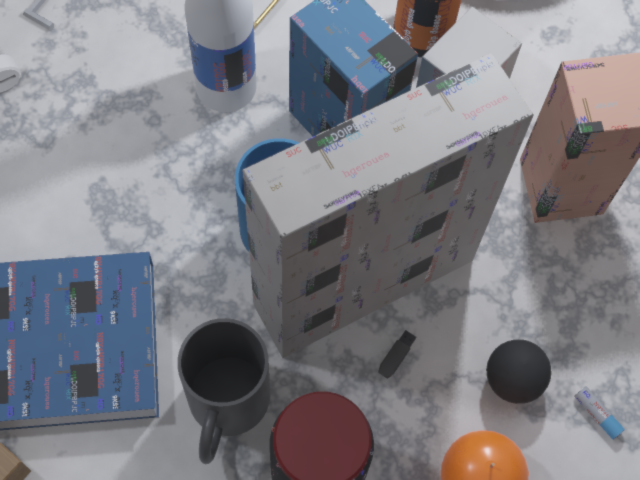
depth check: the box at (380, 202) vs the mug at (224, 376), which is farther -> The mug.
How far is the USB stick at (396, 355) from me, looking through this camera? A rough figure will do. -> Approximately 1.03 m.
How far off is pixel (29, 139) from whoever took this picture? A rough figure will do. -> Approximately 1.11 m.
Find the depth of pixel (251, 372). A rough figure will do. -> Approximately 1.02 m.
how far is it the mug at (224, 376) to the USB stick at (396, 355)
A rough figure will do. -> Approximately 0.15 m.
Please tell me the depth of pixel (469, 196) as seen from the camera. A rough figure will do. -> Approximately 0.90 m.
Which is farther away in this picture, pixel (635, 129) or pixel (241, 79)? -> Pixel (241, 79).
